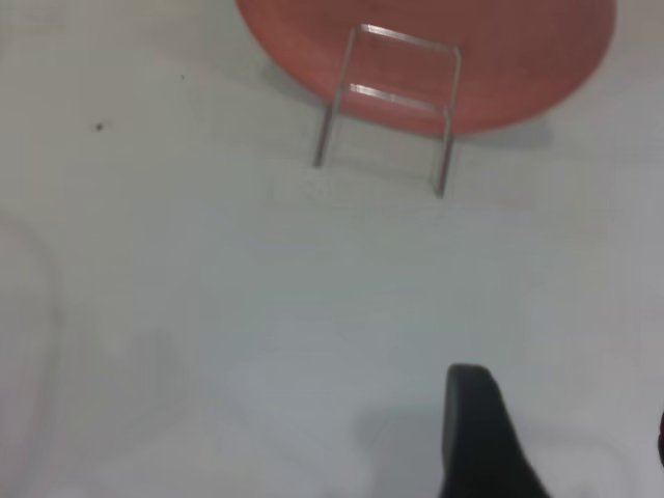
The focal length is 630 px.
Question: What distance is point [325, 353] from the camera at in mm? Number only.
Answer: 393

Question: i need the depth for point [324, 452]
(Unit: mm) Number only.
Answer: 378

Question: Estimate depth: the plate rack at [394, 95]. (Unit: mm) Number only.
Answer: 422

